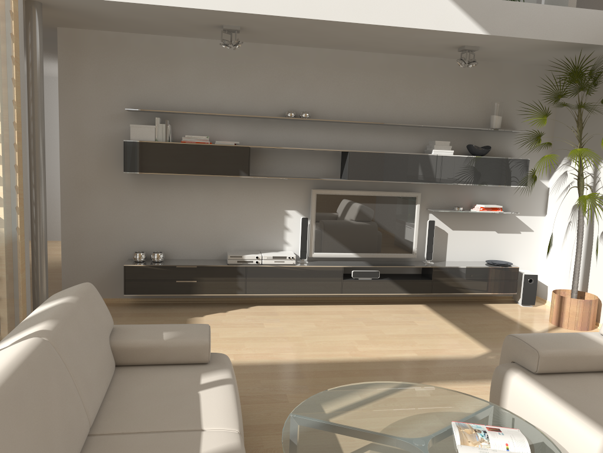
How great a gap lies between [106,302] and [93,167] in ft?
4.55

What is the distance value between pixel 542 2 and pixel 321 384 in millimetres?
3838

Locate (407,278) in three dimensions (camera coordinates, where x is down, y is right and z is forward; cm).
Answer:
(57, 115, 569)

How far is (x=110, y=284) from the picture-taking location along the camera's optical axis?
539 centimetres

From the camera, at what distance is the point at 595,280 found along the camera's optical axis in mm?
5335

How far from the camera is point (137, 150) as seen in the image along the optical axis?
16.3 feet

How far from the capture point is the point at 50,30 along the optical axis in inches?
202

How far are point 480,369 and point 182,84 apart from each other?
3.81 m

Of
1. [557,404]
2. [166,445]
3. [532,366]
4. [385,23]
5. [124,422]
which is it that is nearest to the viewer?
[166,445]

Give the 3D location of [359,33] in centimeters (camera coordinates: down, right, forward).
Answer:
(-175, 53, 474)

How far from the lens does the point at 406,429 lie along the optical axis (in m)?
2.36

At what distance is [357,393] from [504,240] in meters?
4.03

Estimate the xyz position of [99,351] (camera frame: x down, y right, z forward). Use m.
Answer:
(0.60, -0.96, 2.49)

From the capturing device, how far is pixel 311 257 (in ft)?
18.8

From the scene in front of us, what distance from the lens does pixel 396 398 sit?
2666 mm

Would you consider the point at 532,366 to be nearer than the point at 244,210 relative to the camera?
Yes

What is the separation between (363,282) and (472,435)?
10.8 ft

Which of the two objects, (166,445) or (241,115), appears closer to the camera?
(166,445)

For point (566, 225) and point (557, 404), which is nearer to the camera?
point (557, 404)

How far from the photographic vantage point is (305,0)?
427 centimetres

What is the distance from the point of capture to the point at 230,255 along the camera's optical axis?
5291 mm

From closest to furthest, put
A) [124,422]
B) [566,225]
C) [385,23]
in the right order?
1. [124,422]
2. [385,23]
3. [566,225]

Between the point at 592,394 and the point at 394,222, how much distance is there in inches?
127
